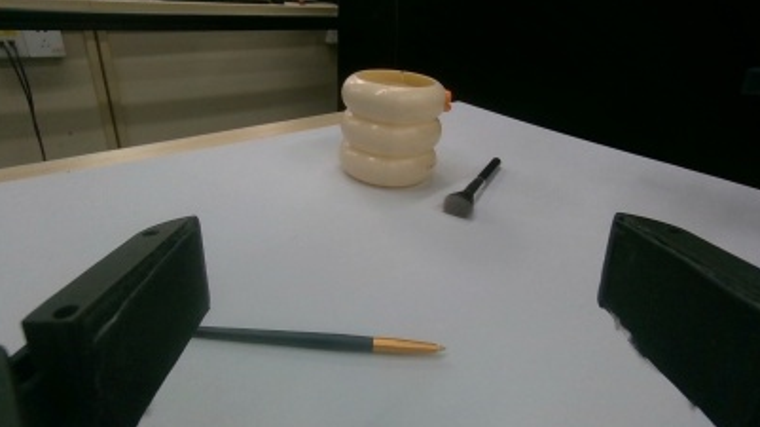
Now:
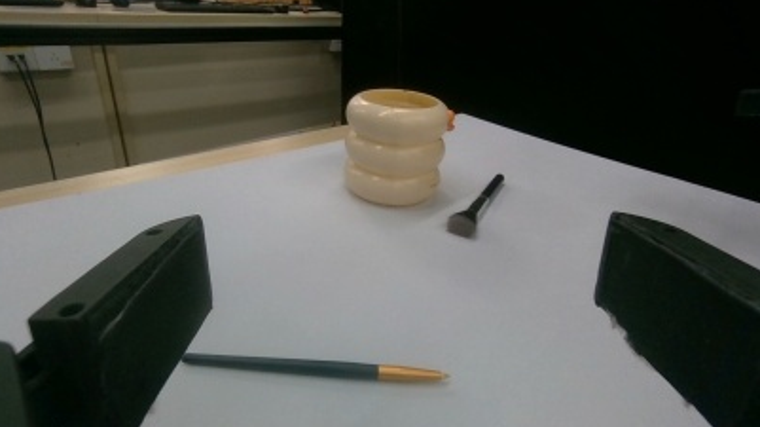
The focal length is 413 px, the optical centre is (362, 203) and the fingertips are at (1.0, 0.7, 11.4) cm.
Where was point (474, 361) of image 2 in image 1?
[470, 335]
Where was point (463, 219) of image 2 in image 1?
[459, 199]
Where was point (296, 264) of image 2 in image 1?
[292, 243]
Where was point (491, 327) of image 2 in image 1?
[488, 304]
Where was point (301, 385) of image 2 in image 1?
[295, 357]
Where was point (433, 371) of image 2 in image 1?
[428, 343]
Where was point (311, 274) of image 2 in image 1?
[307, 252]
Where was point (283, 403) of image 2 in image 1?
[277, 374]
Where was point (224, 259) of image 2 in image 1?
[220, 239]
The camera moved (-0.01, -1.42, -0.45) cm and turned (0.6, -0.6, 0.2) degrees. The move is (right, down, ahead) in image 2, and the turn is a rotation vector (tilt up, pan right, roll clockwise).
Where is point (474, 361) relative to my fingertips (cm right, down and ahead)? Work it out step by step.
Match in image 1: (470, 335)
Lens distortion: small
Corrected for the turn = (470, 335) rotated by (-0.6, 0.6, -0.2) degrees = (475, 340)
Shift in y = 340 - 361 = -21 px
Pixels from centre = 340 - 203 = 137 px
Depth = (focal length × move down - pixels from centre × move ahead) / shift = (413 × (-1.42) - 137 × (-0.45)) / (-21) = (-586.46 - (-61.65)) / (-21) = -524.81 / (-21) = 25.0 cm
Right of the camera = (x - centre x) × depth / focal length = (474 - 362) × 25.0 / 413 = 6.8 cm
Down from the camera = (y - centre y) × depth / focal length = (361 - 203) × 25.0 / 413 = 9.6 cm
Offset = (right, down, depth) - fingertips = (6.8, 9.6, 25.0) - (1.0, 0.7, 11.4) = (5.8, 8.9, 13.6) cm
If I closed now, would that point be between the fingertips? no
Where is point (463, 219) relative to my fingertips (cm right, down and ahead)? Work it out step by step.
Match in image 1: (459, 199)
Lens distortion: small
Corrected for the turn = (459, 199) rotated by (-0.6, 0.6, -0.2) degrees = (464, 203)
Shift in y = 203 - 219 = -16 px
Pixels from centre = 203 - 203 = 0 px
Depth = (focal length × move down - pixels from centre × move ahead) / shift = (413 × (-1.42) - 0 × (-0.45)) / (-16) = (-586.46 - 0) / (-16) = -586.46 / (-16) = 36.7 cm
Right of the camera = (x - centre x) × depth / focal length = (463 - 362) × 36.7 / 413 = 9.0 cm
Down from the camera = (y - centre y) × depth / focal length = (219 - 203) × 36.7 / 413 = 1.4 cm
Offset = (right, down, depth) - fingertips = (9.0, 1.4, 36.7) - (1.0, 0.7, 11.4) = (8.0, 0.7, 25.3) cm
If I closed now, would that point be between the fingertips? no
